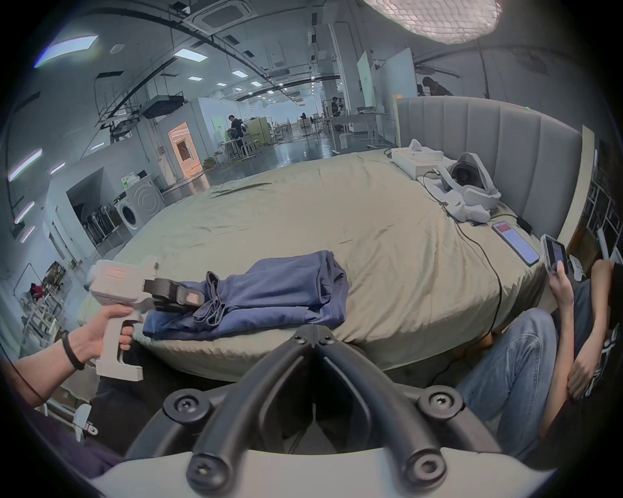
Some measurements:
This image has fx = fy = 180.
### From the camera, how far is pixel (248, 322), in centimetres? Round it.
~28 centimeters

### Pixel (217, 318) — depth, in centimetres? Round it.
~29 centimeters

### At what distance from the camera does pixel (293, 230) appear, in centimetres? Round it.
~49 centimeters

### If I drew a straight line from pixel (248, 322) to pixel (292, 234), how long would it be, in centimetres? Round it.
~26 centimeters

